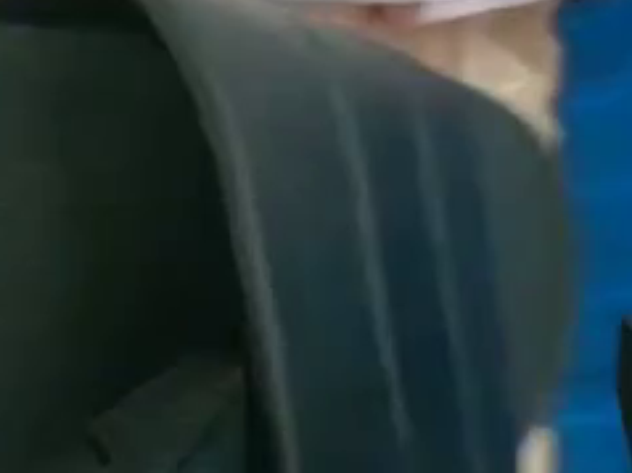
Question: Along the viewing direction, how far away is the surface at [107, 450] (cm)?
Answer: about 7.3 centimetres

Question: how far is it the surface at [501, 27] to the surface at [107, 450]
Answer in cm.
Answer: about 20.9 centimetres

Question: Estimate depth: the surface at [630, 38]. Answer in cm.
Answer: about 24.7 centimetres

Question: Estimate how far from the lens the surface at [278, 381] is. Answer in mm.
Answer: about 92 millimetres

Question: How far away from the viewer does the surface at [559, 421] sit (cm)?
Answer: about 23.0 centimetres

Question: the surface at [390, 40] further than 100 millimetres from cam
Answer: yes

